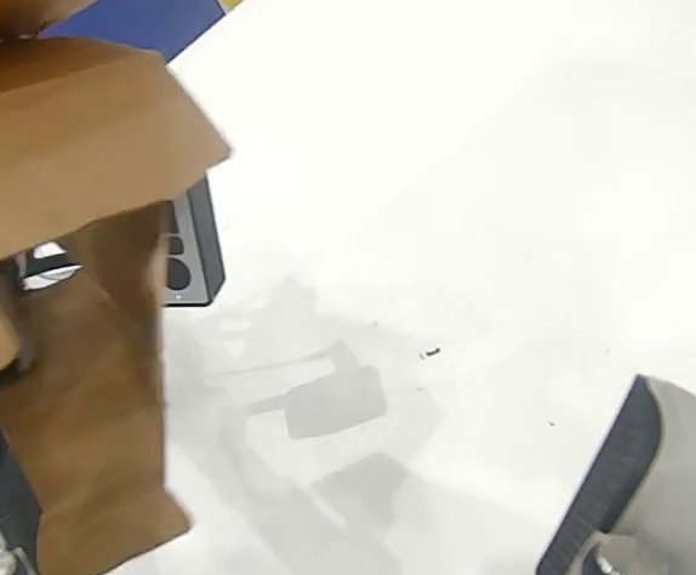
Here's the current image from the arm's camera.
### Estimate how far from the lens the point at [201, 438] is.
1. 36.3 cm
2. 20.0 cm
1

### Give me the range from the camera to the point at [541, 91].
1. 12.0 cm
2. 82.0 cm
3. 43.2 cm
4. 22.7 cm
3

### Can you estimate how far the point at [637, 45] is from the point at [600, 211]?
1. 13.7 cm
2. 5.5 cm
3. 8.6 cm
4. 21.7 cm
1

